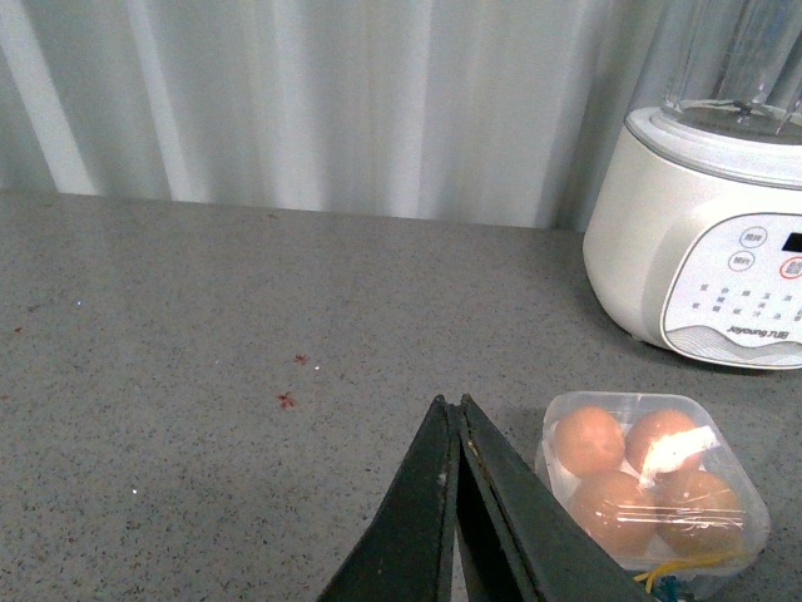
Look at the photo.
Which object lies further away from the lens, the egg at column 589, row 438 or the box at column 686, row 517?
egg
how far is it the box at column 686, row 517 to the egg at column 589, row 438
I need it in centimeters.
6.1
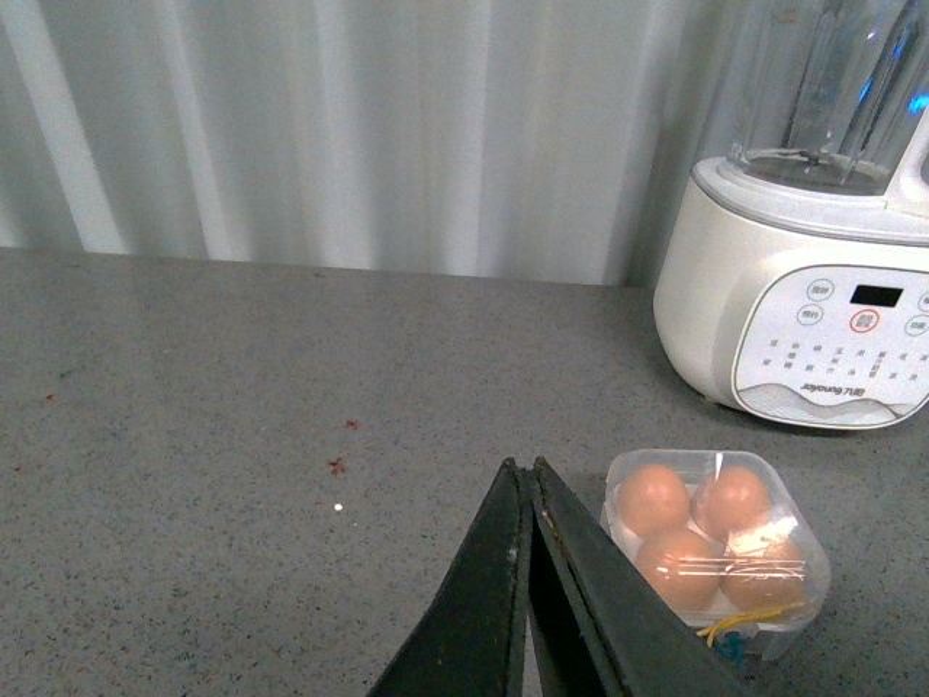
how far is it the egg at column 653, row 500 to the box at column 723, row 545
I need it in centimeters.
4.1
